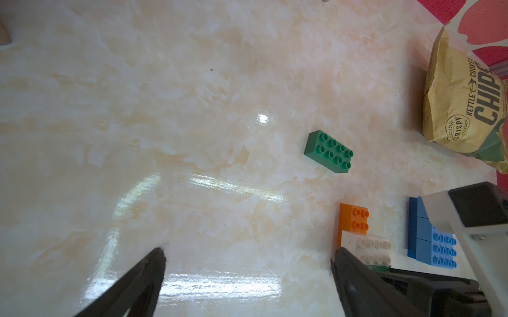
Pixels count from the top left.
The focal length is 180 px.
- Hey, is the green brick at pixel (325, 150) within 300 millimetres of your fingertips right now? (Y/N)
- Y
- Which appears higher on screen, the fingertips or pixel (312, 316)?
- the fingertips
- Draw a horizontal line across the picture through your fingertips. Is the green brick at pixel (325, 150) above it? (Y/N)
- Y
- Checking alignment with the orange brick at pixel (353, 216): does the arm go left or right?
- right
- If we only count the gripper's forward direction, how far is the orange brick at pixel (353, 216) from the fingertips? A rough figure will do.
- 0.12 metres
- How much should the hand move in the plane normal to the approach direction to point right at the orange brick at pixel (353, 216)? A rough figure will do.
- right 0.14 metres, down 0.09 metres
